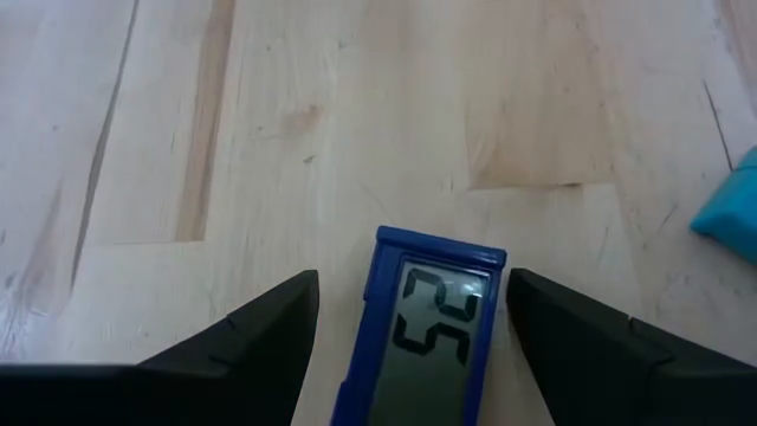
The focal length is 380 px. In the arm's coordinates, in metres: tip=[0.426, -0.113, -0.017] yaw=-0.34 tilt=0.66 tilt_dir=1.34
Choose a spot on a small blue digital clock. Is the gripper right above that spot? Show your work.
Small blue digital clock: pixel (426, 331)
Spot straight below the gripper: (417, 283)
Offset right in the image ≈ 0.002 m
Offset up in the image ≈ -0.013 m
Image right, in the arm's axes = (cos(yaw), sin(yaw)) = (cos(-0.34), sin(-0.34)) = (0.943, -0.333)
Image up, in the arm's axes = (-sin(yaw), cos(yaw)) = (0.333, 0.943)
Move = offset right × image right + offset up × image up = 0.002 × (0.943, -0.333) + (-0.013) × (0.333, 0.943) = (-0.002, -0.013) m
Goal = tip + move = (0.426, -0.113) + (-0.002, -0.013) = (0.424, -0.126) m
Length of the move = √((-0.002)² + (-0.013)²) = 0.013 m
Lined up (within 0.02 m)? 0.013 < 0.02, so yes
